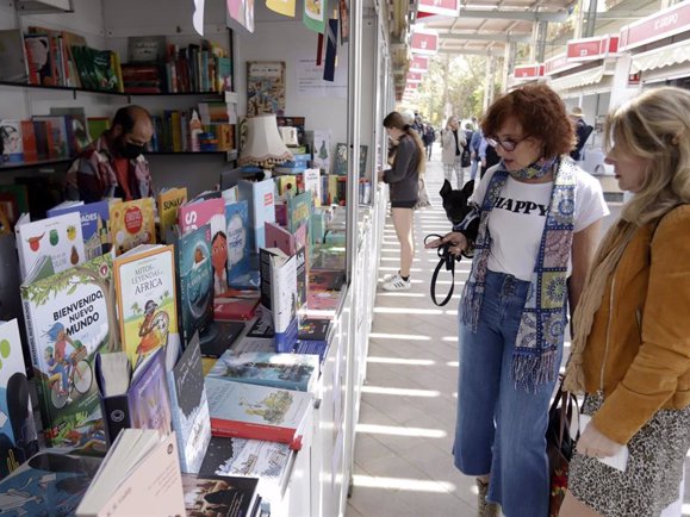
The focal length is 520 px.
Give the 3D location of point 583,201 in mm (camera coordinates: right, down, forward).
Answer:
(796, -189, 1750)

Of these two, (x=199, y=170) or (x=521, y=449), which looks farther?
(x=199, y=170)

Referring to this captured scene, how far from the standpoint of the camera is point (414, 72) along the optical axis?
1406 centimetres

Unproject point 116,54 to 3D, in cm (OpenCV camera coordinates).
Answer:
(-192, -171, 431)

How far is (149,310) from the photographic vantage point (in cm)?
110

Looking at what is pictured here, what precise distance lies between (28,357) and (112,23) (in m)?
4.27

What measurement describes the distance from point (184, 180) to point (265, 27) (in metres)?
1.52

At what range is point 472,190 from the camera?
2.04 metres

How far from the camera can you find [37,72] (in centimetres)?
369

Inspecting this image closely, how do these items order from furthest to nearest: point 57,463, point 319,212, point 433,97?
point 433,97
point 319,212
point 57,463

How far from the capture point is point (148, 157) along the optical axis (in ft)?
15.2

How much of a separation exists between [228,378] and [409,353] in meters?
2.75

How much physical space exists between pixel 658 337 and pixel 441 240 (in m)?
0.95

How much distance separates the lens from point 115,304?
3.33ft

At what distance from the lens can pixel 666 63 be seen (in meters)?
8.64

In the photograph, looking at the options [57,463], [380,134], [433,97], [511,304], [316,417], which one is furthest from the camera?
[433,97]

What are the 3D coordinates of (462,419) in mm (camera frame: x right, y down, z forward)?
(473, 648, 2091)

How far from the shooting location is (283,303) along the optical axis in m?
1.35

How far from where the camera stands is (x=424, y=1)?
4779 millimetres

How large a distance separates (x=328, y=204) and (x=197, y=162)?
5.13 feet

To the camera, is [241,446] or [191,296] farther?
[191,296]

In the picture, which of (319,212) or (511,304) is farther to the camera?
(319,212)

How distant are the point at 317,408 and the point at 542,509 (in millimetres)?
1161
